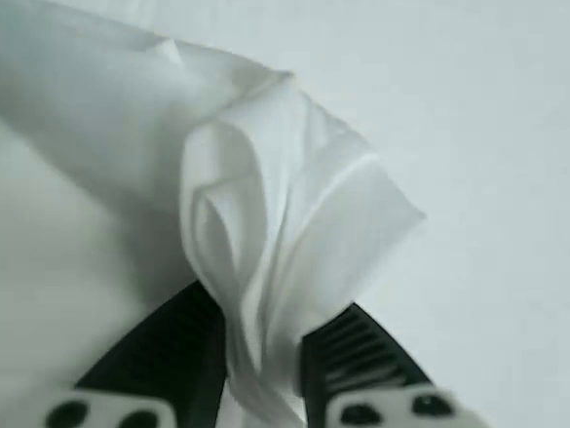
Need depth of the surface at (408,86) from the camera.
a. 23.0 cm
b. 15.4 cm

b.

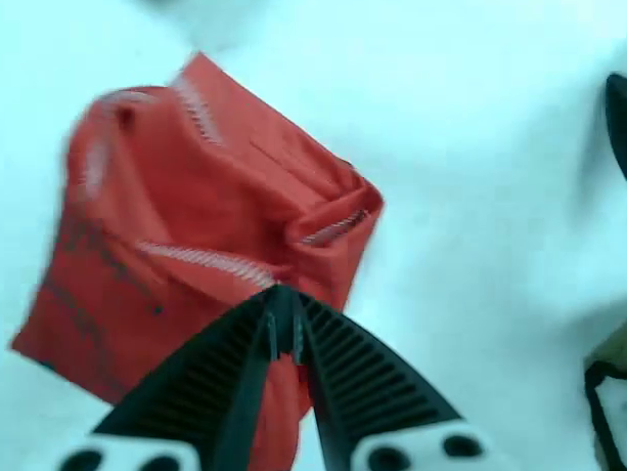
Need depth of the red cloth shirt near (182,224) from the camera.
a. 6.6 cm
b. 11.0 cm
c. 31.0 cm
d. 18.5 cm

d.

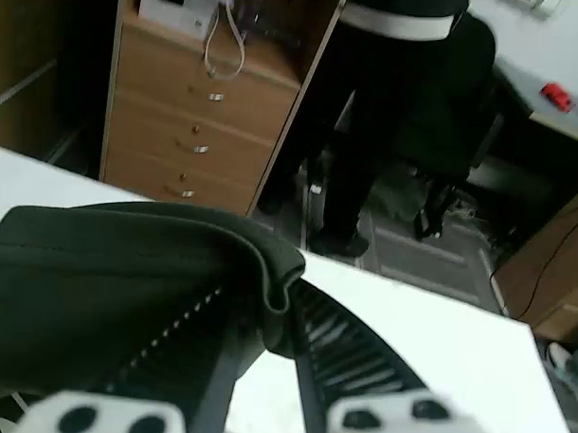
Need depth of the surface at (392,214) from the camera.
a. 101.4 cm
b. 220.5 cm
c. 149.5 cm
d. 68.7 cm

b.

